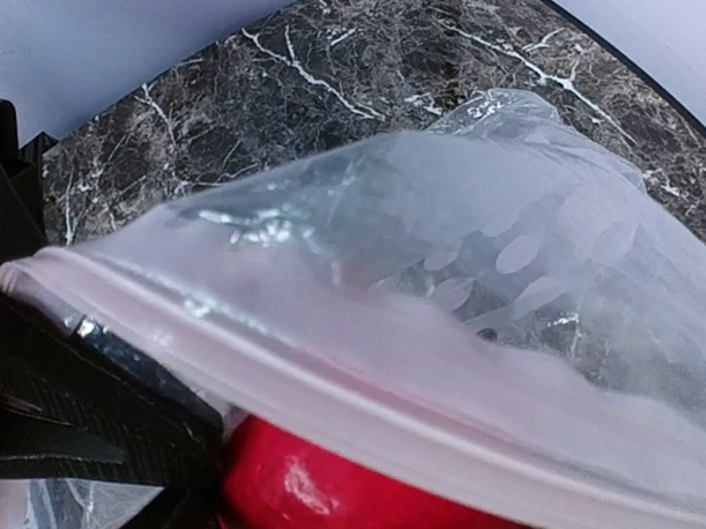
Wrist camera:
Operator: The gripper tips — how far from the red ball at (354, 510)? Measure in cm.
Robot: 3.4 cm
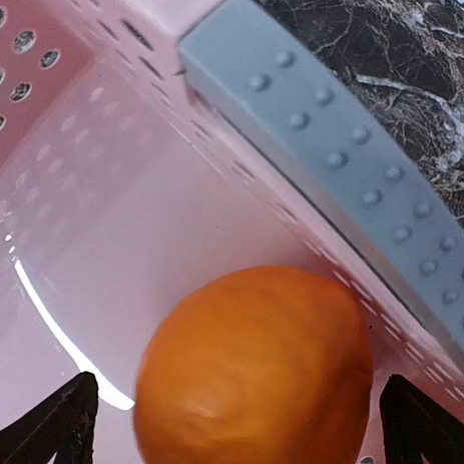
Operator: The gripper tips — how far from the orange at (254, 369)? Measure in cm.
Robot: 2.2 cm
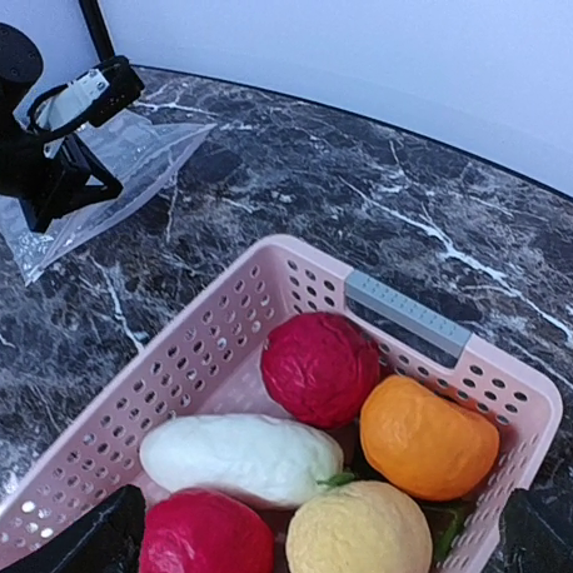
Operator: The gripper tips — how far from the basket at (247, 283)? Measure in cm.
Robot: 20.0 cm
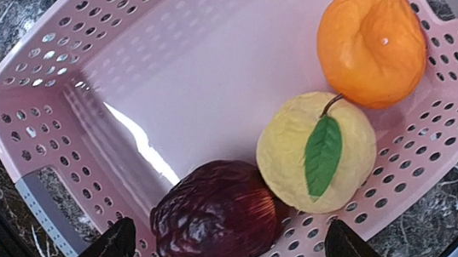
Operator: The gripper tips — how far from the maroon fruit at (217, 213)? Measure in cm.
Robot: 6.9 cm
